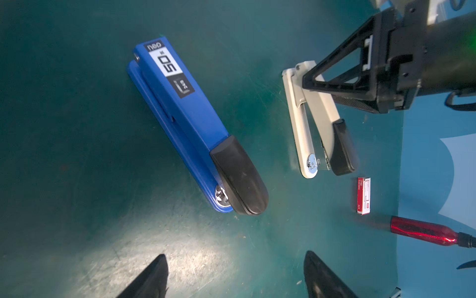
Aim at the blue stapler at x=190, y=123 image vertical direction - Up.
the blue stapler at x=190, y=123 lateral position vs fingertips - Left by 2.9 centimeters.
the blue stapler at x=190, y=123 along-axis distance ahead of gripper - 5.6 centimeters.
